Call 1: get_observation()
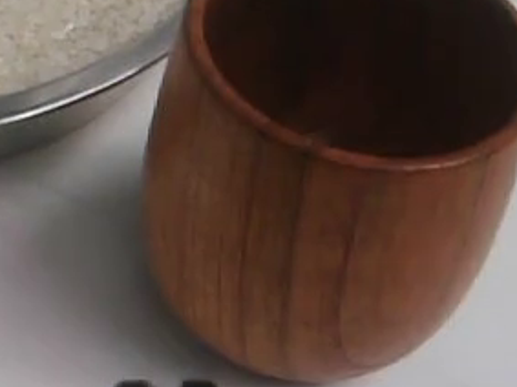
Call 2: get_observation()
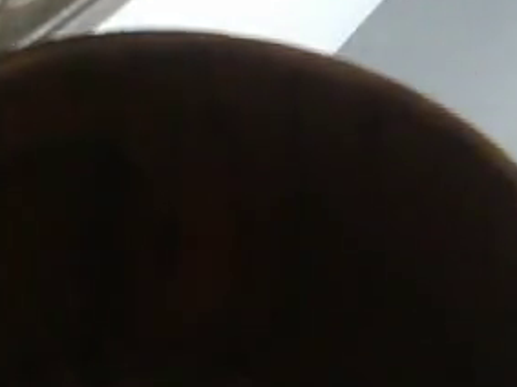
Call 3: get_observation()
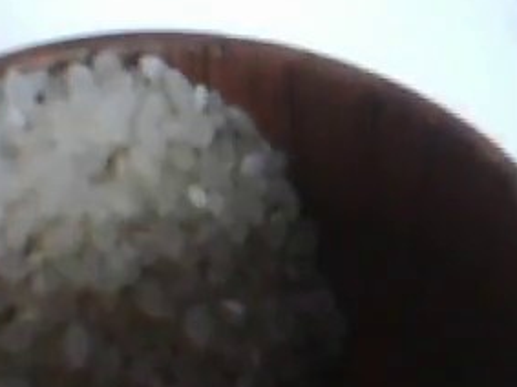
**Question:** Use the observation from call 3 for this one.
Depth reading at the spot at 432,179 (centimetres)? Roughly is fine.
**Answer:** 10 cm

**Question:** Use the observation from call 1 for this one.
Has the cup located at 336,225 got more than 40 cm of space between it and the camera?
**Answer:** No

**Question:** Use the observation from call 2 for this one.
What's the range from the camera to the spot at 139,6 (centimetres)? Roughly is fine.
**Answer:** 23 cm

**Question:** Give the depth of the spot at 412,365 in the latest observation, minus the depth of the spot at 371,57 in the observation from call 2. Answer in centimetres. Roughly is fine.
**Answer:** -40 cm

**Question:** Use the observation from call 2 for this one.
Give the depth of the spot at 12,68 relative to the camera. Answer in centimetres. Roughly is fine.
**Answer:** 10 cm

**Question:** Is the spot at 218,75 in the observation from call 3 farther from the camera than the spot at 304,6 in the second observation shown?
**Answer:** No

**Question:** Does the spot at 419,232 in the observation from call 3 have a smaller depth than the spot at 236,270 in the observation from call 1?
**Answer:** Yes

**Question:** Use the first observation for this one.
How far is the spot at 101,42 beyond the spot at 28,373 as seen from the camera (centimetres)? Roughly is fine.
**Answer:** 3 cm

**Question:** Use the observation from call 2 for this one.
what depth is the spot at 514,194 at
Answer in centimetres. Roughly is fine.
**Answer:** 9 cm

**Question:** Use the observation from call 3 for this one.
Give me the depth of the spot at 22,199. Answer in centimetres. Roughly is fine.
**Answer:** 9 cm

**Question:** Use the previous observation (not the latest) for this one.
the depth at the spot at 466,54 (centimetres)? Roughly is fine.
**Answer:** 49 cm

